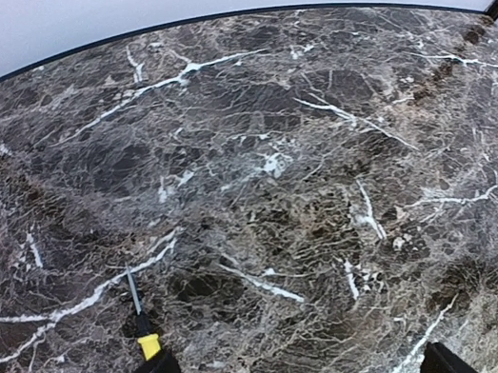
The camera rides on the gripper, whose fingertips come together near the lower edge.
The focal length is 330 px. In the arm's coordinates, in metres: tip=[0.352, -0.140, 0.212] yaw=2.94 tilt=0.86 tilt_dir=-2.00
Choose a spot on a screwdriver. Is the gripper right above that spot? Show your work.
Screwdriver: at (147, 337)
Going straight down, the gripper lands at: (244, 342)
Gap right in the image ≈ -0.085 m
Gap up in the image ≈ 0.000 m
Image right, in the arm's axes = (cos(yaw), sin(yaw)) = (cos(2.94), sin(2.94)) = (-0.980, 0.200)
Image up, in the arm's axes = (-sin(yaw), cos(yaw)) = (-0.200, -0.980)
Move = gap right × image right + gap up × image up = -0.085 × (-0.980, 0.200) + 0.000 × (-0.200, -0.980) = (0.083, -0.017) m
Goal = tip + move = (0.352, -0.140) + (0.083, -0.017) = (0.435, -0.157) m
Distance to move = √(0.083² + (-0.017)²) = 0.085 m
Lined up (within 0.02 m)? 0.085 ≥ 0.02, so no
